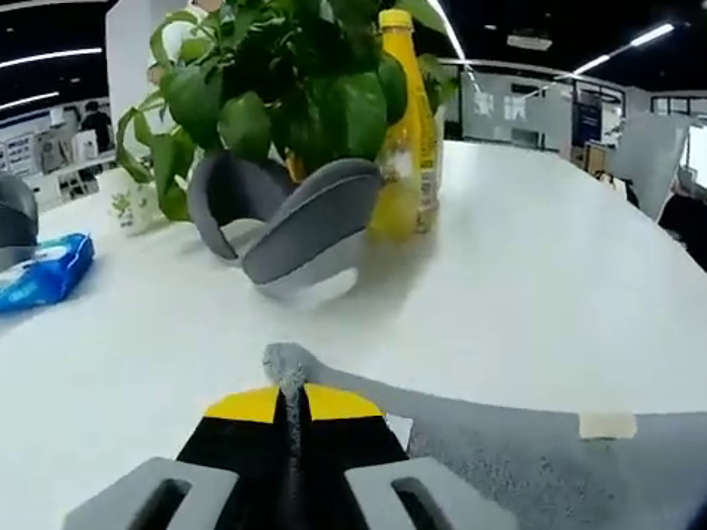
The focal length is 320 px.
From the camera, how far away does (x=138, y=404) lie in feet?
0.372

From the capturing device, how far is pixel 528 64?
4799 mm

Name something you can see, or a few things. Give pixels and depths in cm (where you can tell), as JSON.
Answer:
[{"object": "yellow bottle", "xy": [407, 125], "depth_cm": 24.0}, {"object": "blue packet", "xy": [24, 275]}, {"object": "towel", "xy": [553, 474]}, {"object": "potted green plant", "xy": [284, 76], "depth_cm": 21.4}]

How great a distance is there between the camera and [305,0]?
18.3 cm

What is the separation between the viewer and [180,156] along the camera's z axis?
0.238 meters

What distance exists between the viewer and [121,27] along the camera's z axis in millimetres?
1931

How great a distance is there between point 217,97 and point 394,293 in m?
0.207

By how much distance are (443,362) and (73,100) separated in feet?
20.302

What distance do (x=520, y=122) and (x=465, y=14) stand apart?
266.3 centimetres

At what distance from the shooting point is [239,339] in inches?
6.55

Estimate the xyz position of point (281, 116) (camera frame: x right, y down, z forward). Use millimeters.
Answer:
(-53, -114, 220)

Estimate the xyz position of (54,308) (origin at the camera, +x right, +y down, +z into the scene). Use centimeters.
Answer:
(-23.7, 4.2, 16.6)

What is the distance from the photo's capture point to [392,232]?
29.3 cm

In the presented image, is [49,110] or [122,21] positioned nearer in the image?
[122,21]

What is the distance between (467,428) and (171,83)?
1.081ft

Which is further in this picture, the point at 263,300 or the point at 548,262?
the point at 548,262

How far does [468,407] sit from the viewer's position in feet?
0.389

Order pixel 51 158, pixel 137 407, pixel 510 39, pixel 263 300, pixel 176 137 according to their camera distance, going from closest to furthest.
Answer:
pixel 137 407 → pixel 263 300 → pixel 176 137 → pixel 51 158 → pixel 510 39
